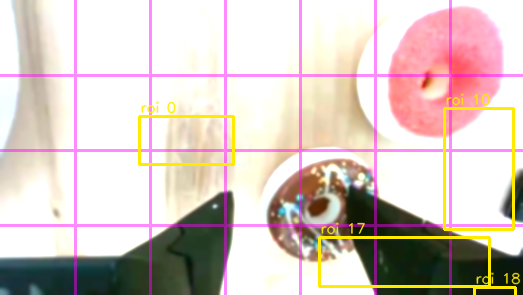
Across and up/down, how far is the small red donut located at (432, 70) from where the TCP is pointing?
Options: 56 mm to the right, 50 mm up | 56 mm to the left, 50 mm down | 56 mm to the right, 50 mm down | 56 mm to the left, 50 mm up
56 mm to the right, 50 mm up

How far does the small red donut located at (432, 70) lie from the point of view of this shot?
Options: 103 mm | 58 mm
103 mm

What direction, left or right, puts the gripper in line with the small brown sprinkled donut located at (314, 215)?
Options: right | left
right

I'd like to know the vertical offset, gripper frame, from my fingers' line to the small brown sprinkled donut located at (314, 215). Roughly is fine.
10 mm down.

